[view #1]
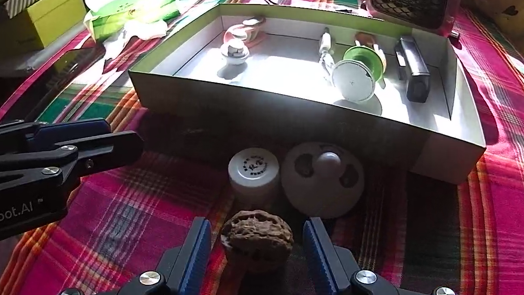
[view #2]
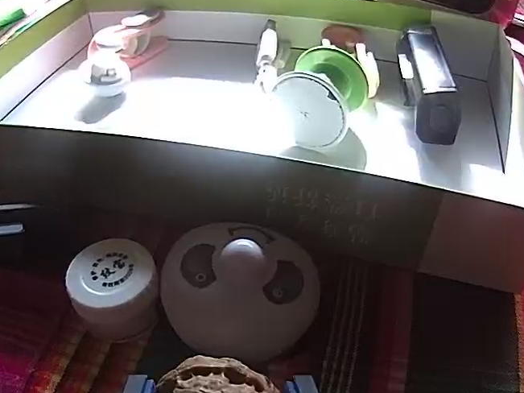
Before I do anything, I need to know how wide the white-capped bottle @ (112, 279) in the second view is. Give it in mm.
Just about 27 mm.
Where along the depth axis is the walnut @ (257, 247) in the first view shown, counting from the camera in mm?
Close to 105 mm.
